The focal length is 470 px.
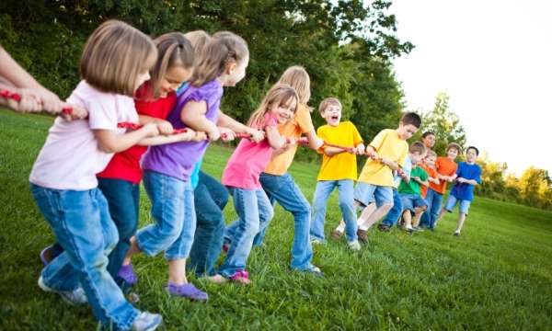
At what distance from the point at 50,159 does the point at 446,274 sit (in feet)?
15.7

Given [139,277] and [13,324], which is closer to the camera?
[13,324]

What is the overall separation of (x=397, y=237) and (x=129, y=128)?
6435mm

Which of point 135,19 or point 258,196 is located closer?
point 258,196

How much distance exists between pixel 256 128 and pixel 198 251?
3.98 ft

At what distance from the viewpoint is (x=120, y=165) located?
2.90 metres

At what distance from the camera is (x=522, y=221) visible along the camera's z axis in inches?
1046

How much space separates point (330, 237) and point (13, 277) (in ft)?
15.7

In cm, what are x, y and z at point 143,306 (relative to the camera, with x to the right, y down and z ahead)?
(-88, 94, 315)

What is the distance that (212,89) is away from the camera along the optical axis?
3311mm

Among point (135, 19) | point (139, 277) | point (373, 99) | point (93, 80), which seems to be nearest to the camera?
point (93, 80)

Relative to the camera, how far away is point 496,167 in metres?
74.0

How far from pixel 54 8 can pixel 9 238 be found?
26493mm

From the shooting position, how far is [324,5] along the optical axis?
29250 mm

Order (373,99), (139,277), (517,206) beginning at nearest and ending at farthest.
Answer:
(139,277) < (517,206) < (373,99)

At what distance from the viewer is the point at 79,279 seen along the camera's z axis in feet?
8.53

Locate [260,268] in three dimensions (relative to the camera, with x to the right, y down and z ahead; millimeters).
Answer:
(-141, 959, 4398)

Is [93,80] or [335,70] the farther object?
[335,70]

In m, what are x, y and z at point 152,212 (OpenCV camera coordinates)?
(-0.83, 0.32, 3.18)

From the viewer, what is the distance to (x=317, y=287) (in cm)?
416

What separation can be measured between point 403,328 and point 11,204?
3.85 metres

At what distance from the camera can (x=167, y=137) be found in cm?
296

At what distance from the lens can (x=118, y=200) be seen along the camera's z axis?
9.45 feet
